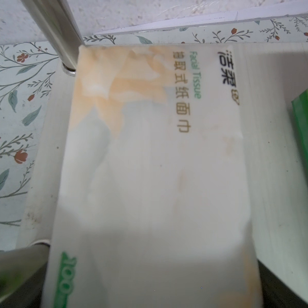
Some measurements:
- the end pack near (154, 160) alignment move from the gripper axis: left by 0.1cm, up by 5.3cm
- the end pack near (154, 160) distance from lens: 7.2cm
